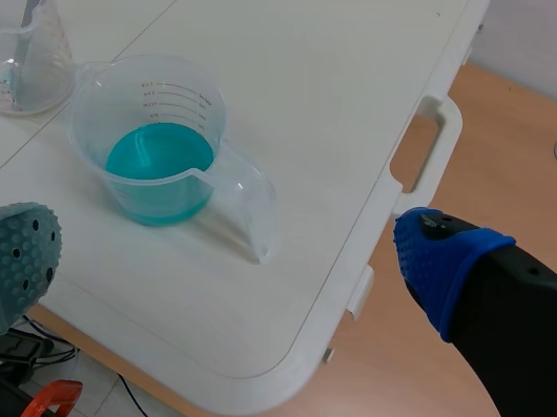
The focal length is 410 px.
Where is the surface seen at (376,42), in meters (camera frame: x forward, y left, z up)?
(0.432, -0.102, 0.173)

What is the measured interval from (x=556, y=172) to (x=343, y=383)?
491 mm

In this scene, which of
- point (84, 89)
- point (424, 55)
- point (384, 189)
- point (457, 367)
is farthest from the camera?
point (457, 367)

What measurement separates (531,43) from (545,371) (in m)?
0.77

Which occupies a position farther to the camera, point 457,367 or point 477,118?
point 477,118

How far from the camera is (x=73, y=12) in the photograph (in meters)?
0.39

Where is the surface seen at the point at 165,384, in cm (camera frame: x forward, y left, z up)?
(26.9, 7.5, -11.8)

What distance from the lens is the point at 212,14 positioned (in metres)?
0.41

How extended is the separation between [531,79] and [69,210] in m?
0.77

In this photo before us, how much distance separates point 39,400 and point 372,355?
0.37 metres

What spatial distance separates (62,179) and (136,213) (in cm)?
8.1

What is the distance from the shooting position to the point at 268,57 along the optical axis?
40.0 cm

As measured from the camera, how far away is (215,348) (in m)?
0.28

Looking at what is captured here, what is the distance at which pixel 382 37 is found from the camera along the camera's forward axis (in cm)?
43.6

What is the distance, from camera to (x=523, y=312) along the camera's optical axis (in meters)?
0.07

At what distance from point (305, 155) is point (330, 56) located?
12.3 centimetres

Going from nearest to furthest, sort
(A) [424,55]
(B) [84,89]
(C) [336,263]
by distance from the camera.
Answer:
(B) [84,89], (C) [336,263], (A) [424,55]

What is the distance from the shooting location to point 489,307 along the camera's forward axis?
8.3cm

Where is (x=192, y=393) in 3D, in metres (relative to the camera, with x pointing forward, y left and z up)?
(0.268, 0.057, -0.123)

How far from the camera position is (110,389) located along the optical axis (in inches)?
38.60

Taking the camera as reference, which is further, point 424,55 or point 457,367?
point 457,367

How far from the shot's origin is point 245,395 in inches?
10.72

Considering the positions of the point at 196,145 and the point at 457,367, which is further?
the point at 457,367
